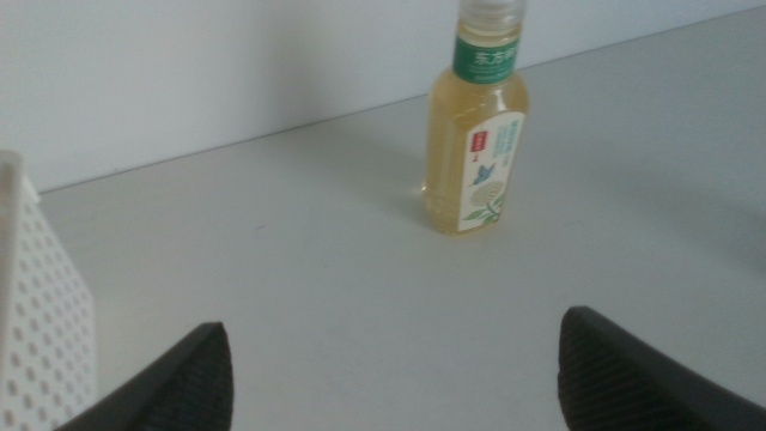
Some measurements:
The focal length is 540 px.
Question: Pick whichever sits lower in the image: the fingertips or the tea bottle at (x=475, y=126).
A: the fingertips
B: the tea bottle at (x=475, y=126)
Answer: A

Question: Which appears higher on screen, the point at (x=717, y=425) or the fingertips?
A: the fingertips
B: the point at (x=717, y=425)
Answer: A

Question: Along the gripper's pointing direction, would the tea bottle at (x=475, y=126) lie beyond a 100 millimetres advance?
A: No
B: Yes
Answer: B

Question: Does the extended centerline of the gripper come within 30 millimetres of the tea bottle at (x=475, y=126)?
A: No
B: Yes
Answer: A

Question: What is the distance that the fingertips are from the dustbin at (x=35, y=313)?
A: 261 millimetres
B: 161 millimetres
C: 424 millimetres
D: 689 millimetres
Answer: A

